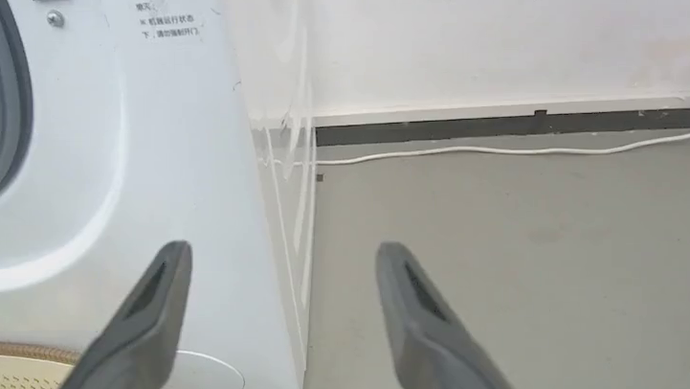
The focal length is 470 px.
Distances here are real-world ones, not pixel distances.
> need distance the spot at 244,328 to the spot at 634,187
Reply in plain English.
About 67.4cm apart.
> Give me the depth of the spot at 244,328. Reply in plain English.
40.4cm.
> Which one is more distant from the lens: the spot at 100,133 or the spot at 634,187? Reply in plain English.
Looks like the spot at 634,187.
